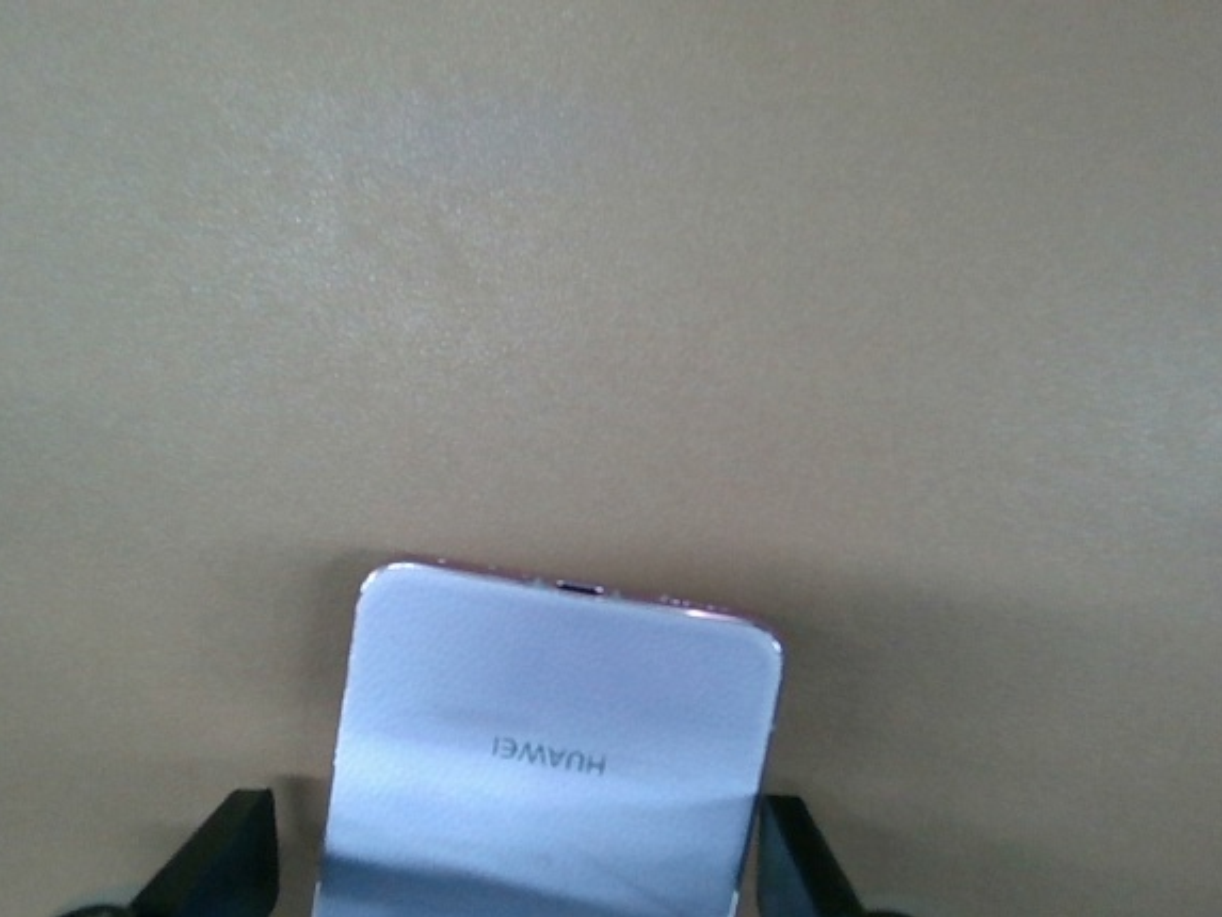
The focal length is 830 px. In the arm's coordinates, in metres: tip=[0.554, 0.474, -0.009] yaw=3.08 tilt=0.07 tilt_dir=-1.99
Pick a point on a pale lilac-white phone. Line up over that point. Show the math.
Pale lilac-white phone: pixel (553, 745)
Spot straight below the gripper: (524, 815)
Error right in the image ≈ 0.006 m
Error up in the image ≈ 0.022 m
Image right, in the arm's axes = (cos(yaw), sin(yaw)) = (cos(3.08), sin(3.08)) = (-0.998, 0.062)
Image up, in the arm's axes = (-sin(yaw), cos(yaw)) = (-0.062, -0.998)
Move = error right × image right + error up × image up = 0.006 × (-0.998, 0.062) + 0.022 × (-0.062, -0.998) = (-0.007, -0.022) m
Target = tip + move = (0.554, 0.474) + (-0.007, -0.022) = (0.547, 0.452) m
Length of the move = √((-0.007)² + (-0.022)²) = 0.023 m
Already lined up (within 0.02 m)? 0.023 ≥ 0.02, so no
